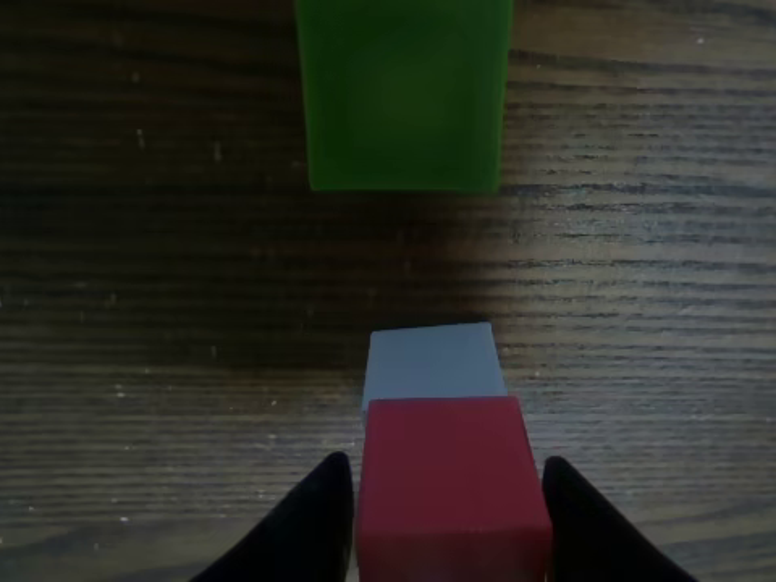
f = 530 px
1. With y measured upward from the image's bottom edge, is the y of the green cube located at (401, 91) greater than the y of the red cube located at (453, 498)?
yes
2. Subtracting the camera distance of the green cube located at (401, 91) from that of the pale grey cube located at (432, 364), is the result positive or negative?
positive
